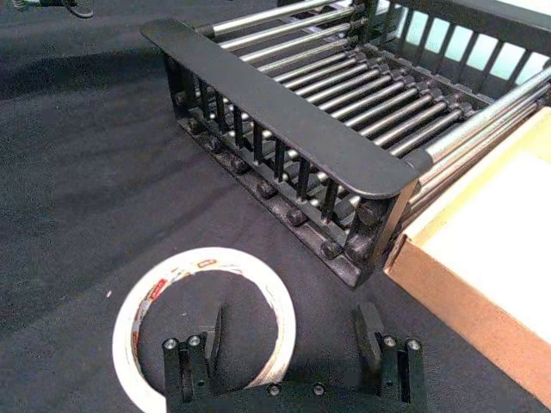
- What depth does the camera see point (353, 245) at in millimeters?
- about 184 mm
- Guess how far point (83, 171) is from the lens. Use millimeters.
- about 262 mm
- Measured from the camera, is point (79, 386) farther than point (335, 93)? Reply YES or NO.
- NO
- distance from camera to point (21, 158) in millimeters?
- about 269 mm
